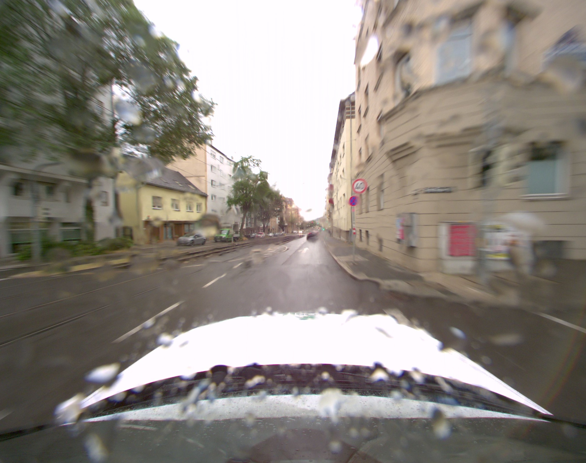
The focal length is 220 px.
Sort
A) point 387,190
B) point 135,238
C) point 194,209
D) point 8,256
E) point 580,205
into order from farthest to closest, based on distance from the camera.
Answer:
point 194,209 > point 135,238 > point 8,256 > point 387,190 > point 580,205

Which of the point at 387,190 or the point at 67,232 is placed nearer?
the point at 387,190

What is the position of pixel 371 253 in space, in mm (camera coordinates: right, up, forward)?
(4019, -1234, 11916)

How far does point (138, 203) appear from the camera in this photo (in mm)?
24574

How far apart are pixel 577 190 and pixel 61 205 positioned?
27.6 meters

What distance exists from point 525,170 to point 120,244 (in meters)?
23.8

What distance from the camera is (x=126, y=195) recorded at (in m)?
24.7

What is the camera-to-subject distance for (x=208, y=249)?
67.5 feet

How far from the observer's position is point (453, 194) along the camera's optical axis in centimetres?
647

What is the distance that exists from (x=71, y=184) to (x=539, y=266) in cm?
2777

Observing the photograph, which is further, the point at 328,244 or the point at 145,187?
the point at 145,187

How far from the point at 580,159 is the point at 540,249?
2639 mm

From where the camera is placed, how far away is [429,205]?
21.5 feet

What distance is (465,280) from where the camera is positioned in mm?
5460

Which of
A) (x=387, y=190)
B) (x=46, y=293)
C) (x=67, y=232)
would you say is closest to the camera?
(x=46, y=293)

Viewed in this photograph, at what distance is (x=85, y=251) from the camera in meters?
14.6

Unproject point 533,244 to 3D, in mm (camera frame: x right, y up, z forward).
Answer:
(6992, -412, 6473)

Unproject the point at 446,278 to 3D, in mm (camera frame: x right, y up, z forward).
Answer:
(3883, -1248, 5712)

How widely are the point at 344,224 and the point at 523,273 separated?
68.1 ft

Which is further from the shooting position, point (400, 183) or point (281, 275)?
point (400, 183)

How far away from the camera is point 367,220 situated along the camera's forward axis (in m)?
13.9

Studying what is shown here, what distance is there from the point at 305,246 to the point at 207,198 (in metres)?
25.1

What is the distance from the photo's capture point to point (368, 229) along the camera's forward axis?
1401cm
